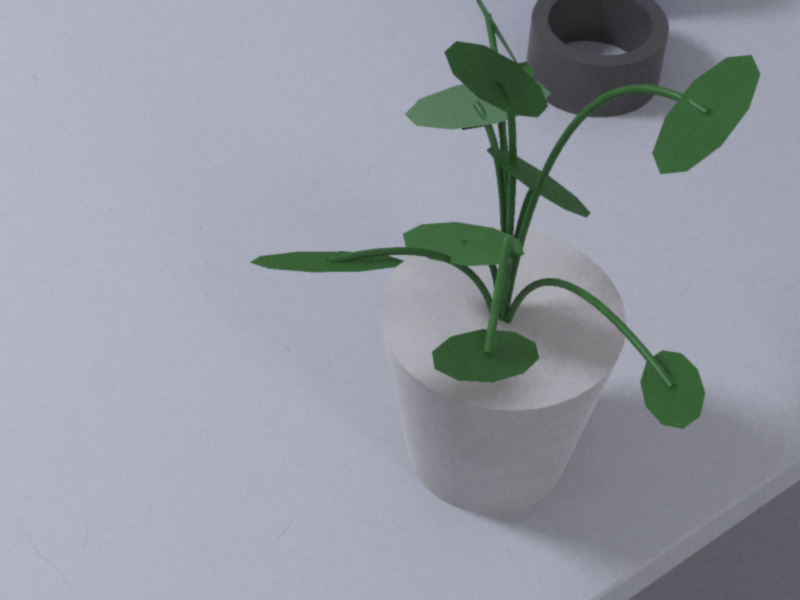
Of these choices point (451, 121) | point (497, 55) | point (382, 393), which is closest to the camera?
point (497, 55)

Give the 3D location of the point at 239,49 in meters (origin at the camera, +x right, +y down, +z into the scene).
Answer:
(-0.120, -0.188, 1.234)

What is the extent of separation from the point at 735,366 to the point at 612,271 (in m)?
0.11

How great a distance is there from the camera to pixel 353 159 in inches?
45.51

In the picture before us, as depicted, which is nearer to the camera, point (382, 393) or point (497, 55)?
point (497, 55)

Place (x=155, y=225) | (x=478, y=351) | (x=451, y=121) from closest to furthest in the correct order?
1. (x=478, y=351)
2. (x=451, y=121)
3. (x=155, y=225)

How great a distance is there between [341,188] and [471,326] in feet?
0.90

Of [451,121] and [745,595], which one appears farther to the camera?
[745,595]

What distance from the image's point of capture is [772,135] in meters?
1.19

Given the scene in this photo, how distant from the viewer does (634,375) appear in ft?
3.38

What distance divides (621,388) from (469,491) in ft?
0.47

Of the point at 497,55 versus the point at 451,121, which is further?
the point at 451,121

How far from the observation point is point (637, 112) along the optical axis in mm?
1200

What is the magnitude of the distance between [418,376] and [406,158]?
324 mm

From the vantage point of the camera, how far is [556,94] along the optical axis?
1193 mm

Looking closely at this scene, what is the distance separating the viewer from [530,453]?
35.35 inches

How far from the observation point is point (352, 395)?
3.321ft

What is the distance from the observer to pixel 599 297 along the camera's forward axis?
0.91 meters

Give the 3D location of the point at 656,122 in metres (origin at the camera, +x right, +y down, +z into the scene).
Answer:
(0.186, -0.129, 1.194)

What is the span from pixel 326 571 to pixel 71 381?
20.9 cm

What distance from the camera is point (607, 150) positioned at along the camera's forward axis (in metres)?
1.17

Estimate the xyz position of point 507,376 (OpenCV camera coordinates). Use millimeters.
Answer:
(44, 32, 680)

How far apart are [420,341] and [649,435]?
192mm
